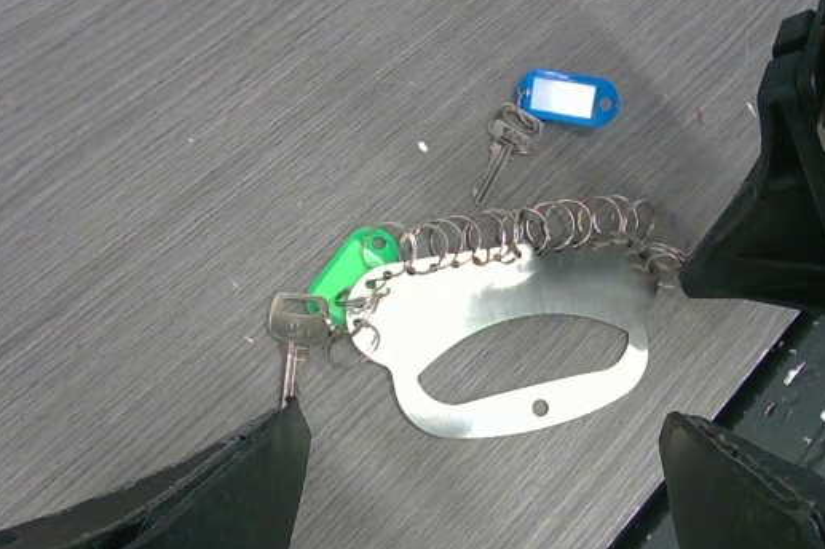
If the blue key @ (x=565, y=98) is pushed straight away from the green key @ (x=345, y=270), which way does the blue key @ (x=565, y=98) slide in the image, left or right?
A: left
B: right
B

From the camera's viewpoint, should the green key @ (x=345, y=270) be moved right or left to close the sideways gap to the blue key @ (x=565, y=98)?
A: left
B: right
B

